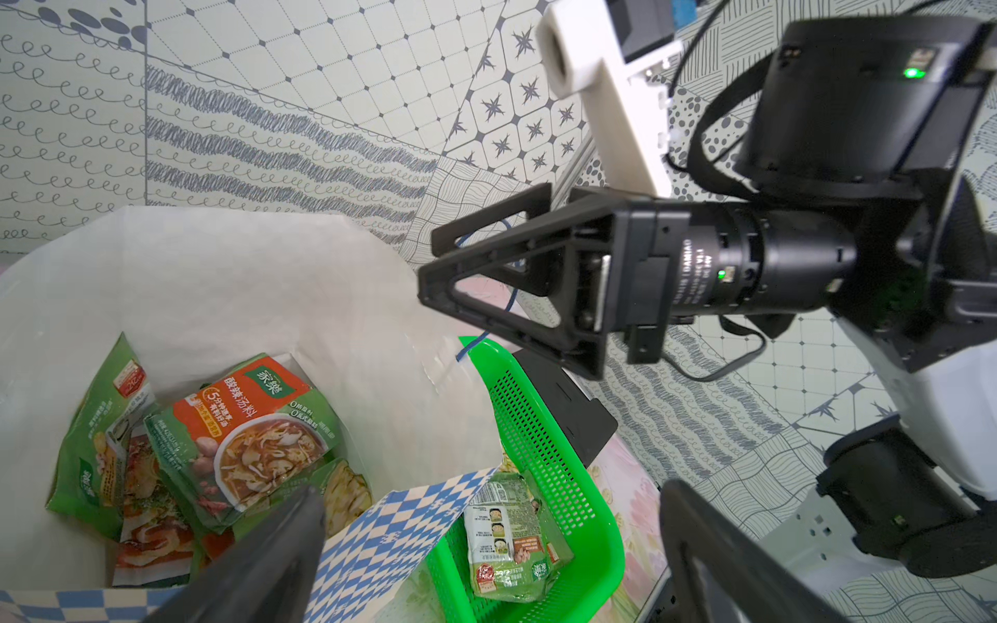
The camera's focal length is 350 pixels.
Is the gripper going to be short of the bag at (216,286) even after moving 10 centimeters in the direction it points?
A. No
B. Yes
B
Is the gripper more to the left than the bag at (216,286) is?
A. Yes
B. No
B
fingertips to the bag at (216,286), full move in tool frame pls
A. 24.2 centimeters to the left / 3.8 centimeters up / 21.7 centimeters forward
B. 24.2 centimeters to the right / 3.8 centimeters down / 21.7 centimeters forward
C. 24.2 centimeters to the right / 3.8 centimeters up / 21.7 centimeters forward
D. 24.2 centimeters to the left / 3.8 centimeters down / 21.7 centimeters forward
D
